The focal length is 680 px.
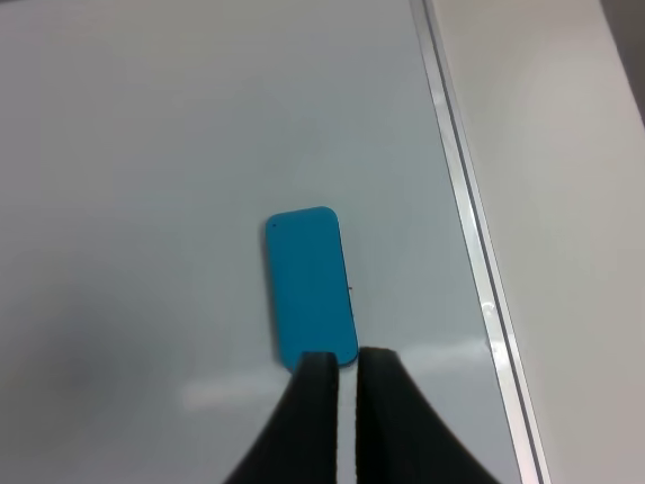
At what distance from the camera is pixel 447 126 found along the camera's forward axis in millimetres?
521

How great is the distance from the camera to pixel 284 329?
0.458 metres

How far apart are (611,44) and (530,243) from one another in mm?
191

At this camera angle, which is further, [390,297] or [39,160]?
[39,160]

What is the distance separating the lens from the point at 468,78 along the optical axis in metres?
0.541

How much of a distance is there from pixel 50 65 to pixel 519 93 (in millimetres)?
380

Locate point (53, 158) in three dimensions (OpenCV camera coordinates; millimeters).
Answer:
(-207, -65, 535)

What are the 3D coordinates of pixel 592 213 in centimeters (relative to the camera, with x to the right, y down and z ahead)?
(19.0, -2.0, 48.4)

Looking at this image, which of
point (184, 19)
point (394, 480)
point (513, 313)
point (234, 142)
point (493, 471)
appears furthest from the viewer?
point (184, 19)

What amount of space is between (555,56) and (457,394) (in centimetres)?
28.3

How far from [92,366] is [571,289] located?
324 millimetres

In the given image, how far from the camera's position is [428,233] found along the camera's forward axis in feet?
1.595

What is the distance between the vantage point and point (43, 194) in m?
0.522

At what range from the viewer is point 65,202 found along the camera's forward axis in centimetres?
51.7

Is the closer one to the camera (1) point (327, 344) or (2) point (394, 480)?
(2) point (394, 480)

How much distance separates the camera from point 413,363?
0.448m

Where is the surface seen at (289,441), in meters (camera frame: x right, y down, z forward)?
(-0.004, 0.026, 0.088)

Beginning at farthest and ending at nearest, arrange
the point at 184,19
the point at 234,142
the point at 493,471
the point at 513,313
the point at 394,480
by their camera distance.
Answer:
the point at 184,19
the point at 234,142
the point at 513,313
the point at 493,471
the point at 394,480

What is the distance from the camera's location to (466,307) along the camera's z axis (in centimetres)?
46.2

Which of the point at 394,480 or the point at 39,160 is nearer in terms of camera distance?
the point at 394,480

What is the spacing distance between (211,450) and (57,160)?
255 millimetres

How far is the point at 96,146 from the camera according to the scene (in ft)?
1.762

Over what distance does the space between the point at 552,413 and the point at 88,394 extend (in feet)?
0.978
